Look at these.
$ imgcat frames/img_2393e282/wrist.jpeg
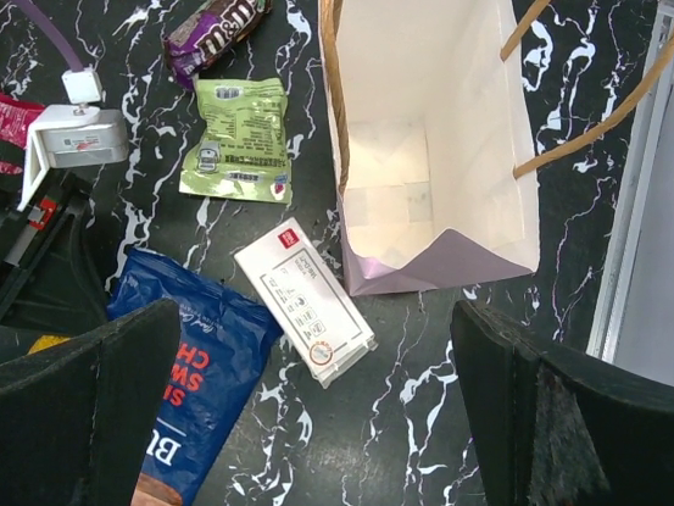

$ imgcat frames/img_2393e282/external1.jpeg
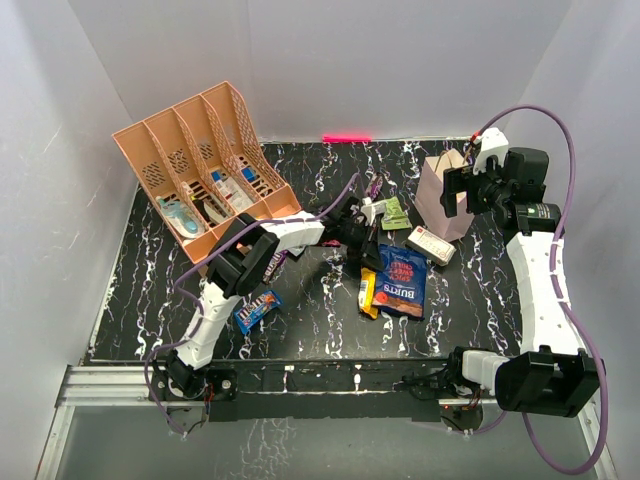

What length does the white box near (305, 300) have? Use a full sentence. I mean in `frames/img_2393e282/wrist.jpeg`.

Based on the photo, the length of the white box near (305, 300) is estimated at 5in.

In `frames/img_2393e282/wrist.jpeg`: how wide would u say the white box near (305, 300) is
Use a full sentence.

The white box near (305, 300) has a width of 2in.

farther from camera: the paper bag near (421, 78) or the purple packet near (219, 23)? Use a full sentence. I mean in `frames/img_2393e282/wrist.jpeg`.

Checking the paper bag near (421, 78) against the purple packet near (219, 23), the farther from the camera turns out to be the purple packet.

